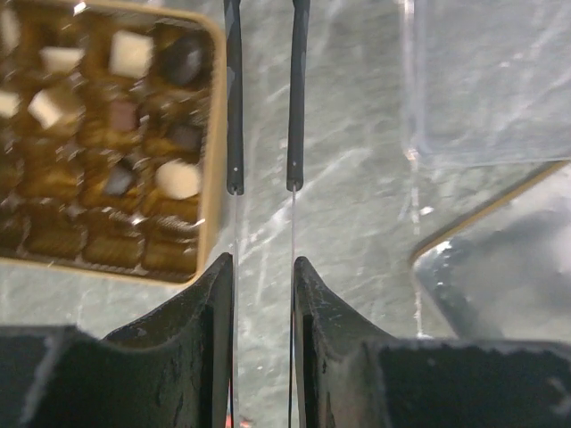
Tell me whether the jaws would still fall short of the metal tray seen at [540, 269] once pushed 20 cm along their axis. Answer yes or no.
no

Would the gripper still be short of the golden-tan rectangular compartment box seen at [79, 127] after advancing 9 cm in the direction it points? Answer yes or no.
yes

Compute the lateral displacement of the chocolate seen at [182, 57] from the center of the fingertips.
6.1 cm to the left

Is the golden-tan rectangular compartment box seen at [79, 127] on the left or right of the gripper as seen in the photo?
left

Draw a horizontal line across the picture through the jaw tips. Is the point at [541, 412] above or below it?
below

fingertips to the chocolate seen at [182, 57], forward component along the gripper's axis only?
15.9 cm

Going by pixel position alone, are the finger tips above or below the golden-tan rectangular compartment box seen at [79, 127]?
below

